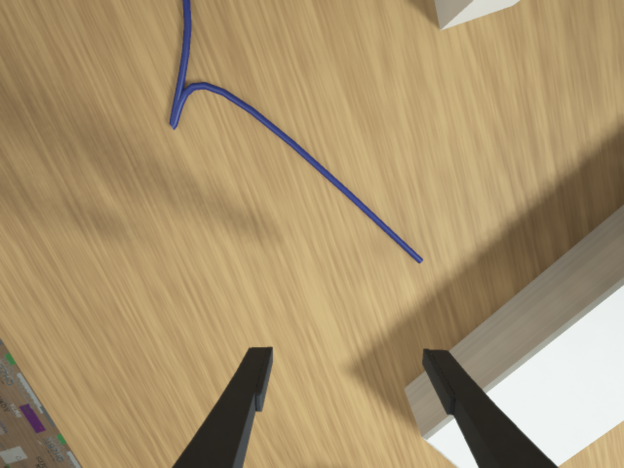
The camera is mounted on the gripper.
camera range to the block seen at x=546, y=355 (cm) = 14.0
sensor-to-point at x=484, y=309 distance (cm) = 17.2
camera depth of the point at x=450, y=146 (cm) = 15.3
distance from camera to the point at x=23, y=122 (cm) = 15.2
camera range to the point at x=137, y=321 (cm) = 17.5
